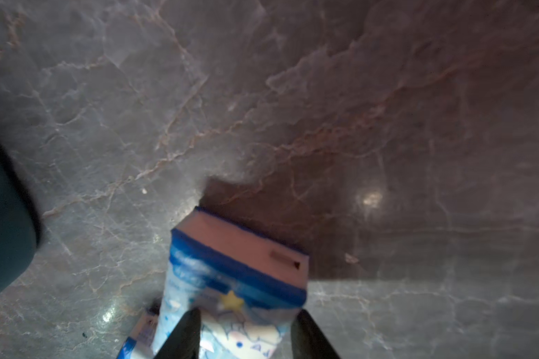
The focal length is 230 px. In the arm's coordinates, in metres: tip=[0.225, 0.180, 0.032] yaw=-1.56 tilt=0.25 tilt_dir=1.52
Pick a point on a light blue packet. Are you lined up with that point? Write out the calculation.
Light blue packet: at (231, 276)
Spot straight below the gripper: (243, 324)
Offset right in the picture: about -0.004 m
Offset up in the picture: about 0.026 m
Picture right, in the arm's axes = (cos(yaw), sin(yaw)) = (cos(-1.56), sin(-1.56)) = (0.011, -1.000)
Picture up, in the arm's axes = (-sin(yaw), cos(yaw)) = (1.000, 0.011)
Move = offset right * picture right + offset up * picture up = -0.004 * (0.011, -1.000) + 0.026 * (1.000, 0.011) = (0.026, 0.004) m
Goal = tip + move = (0.225, 0.180) + (0.026, 0.004) = (0.251, 0.184) m
Length of the move = sqrt(0.026^2 + 0.004^2) = 0.026 m
Lined up (within 0.02 m)? 0.026 >= 0.02, so no
